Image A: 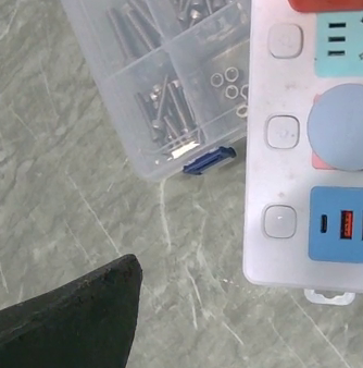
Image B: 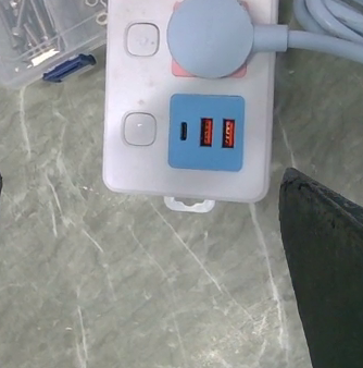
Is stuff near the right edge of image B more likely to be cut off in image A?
yes
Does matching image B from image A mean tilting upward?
no
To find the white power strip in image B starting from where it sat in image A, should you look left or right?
left
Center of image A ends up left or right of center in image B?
left
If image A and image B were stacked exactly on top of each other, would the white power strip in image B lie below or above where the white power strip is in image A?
above
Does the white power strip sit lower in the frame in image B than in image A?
no
